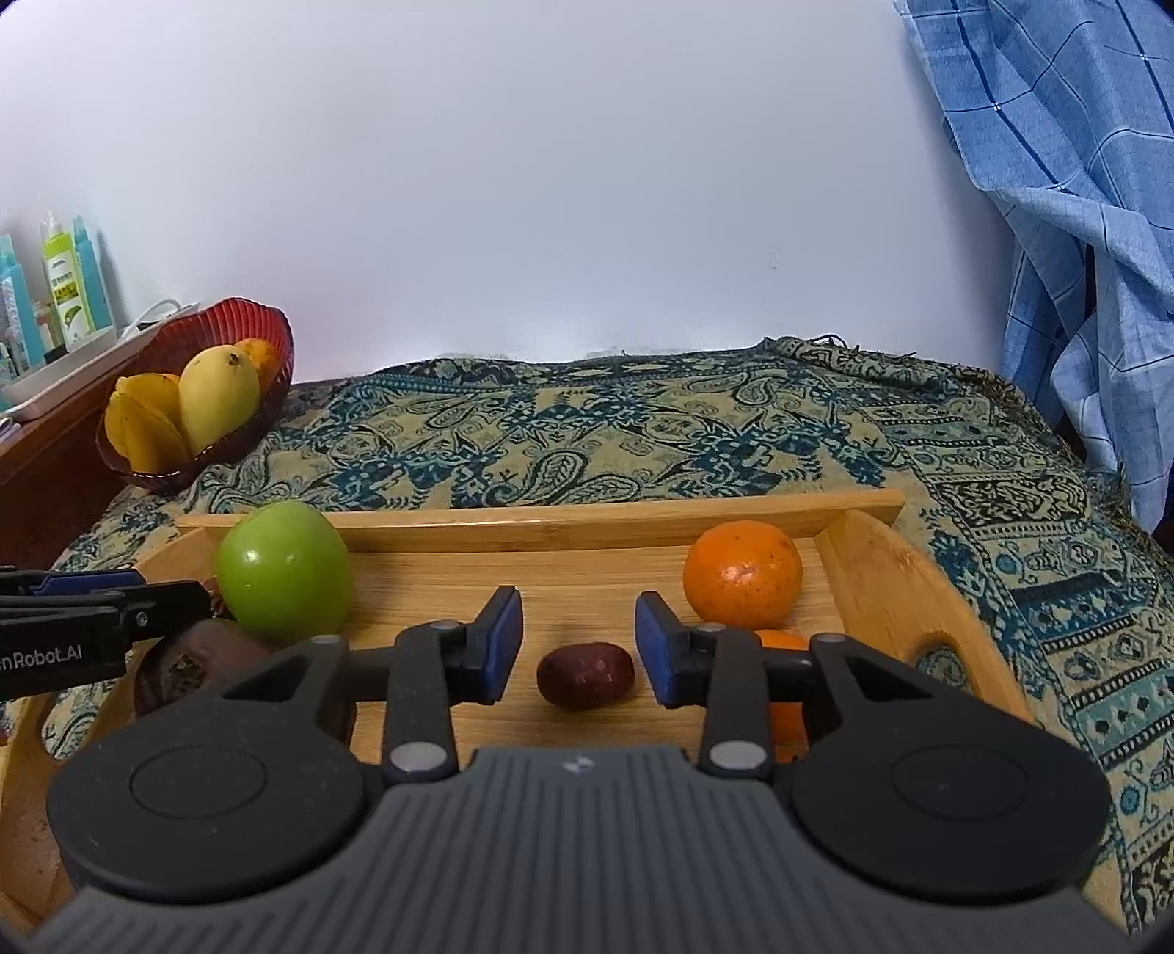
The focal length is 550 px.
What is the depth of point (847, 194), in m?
0.47
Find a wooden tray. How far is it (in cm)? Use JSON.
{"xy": [580, 564], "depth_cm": 22.8}
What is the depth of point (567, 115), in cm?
45.6
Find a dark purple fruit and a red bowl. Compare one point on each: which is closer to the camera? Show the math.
Dark purple fruit: pixel (580, 674), depth ≈ 16.0 cm
Red bowl: pixel (234, 319), depth ≈ 46.9 cm
Depths: 16.0 < 46.9
Closer: dark purple fruit
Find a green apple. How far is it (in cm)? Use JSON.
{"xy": [283, 564], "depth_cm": 17.9}
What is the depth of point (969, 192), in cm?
43.8
